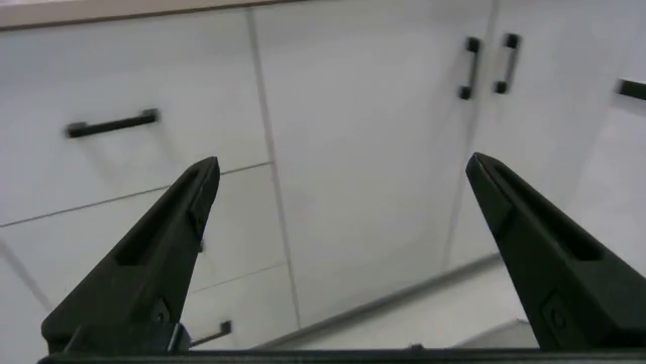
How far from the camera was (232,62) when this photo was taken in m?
0.428

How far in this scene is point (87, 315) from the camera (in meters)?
0.070

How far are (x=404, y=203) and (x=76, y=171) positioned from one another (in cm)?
54.7

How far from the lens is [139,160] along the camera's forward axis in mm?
443

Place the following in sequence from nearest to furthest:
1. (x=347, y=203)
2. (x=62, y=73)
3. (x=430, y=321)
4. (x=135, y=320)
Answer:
(x=135, y=320) < (x=62, y=73) < (x=347, y=203) < (x=430, y=321)

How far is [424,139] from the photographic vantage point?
611 mm

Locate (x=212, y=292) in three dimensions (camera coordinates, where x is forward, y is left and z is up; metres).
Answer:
(0.597, 0.199, -0.192)

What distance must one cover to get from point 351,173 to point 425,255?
1.104ft

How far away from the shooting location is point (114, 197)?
1.490 feet

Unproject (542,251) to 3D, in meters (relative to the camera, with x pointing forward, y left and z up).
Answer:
(0.091, -0.061, -0.018)

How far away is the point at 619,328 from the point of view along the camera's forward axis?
67 mm

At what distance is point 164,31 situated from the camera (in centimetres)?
38.3

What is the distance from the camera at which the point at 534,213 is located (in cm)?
10.1

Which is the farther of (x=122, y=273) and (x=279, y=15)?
(x=279, y=15)

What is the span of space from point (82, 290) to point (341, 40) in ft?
1.507

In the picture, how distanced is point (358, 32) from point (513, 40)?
286mm

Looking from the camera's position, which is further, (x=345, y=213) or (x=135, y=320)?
(x=345, y=213)
